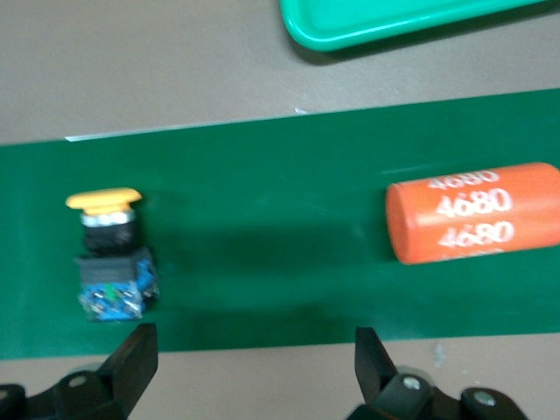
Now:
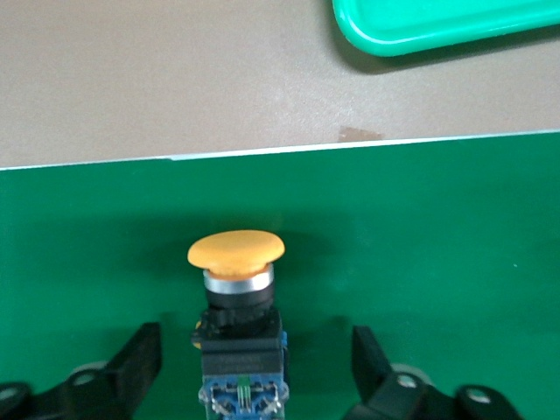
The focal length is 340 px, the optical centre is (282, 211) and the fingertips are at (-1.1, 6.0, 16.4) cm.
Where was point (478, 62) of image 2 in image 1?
[407, 52]
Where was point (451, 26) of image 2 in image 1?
[377, 25]
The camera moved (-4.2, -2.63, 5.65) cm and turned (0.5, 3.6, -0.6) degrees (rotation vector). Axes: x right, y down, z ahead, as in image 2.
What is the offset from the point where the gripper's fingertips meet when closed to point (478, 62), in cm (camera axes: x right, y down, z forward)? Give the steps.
Same point in image 1: (407, 52)
Lens distortion: small
Corrected for the turn = (407, 52) rotated by (-0.5, -3.6, 0.6) degrees = (384, 60)
Parallax in x = 384 - 478 = -94 px
Pixels from centre = 384 - 282 = 102 px
Depth = (focal length · move right - pixels from centre · move ahead) / parallax = (340 · (-4.2) - 102 · 5.65) / (-94) = (-1428 - 576.3) / (-94) = -2004.3 / (-94) = 21.3 cm
Right of the camera ≈ 12.4 cm
Down from the camera ≈ -9.5 cm
From the fingertips = (right, down, depth) - fingertips = (12.4, -9.5, 21.3) - (-1.1, 6.0, 16.4) = (13.5, -15.5, 4.9) cm
Would closing now pinch that exact spot? no
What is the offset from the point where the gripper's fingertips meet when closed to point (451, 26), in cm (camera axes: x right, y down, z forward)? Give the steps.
Same point in image 1: (377, 25)
Lens distortion: small
Corrected for the turn = (377, 25) rotated by (-0.5, -3.6, 0.6) degrees = (356, 33)
Parallax in x = 356 - 451 = -95 px
Pixels from centre = 356 - 282 = 74 px
Depth = (focal length · move right - pixels from centre · move ahead) / parallax = (340 · (-4.2) - 74 · 5.65) / (-95) = (-1428 - 418.1) / (-95) = -1846.1 / (-95) = 19.4 cm
Right of the camera ≈ 9.8 cm
Down from the camera ≈ -10.7 cm
From the fingertips = (right, down, depth) - fingertips = (9.8, -10.7, 19.4) - (-1.1, 6.0, 16.4) = (10.9, -16.7, 3.0) cm
Would closing now pinch that exact spot? no
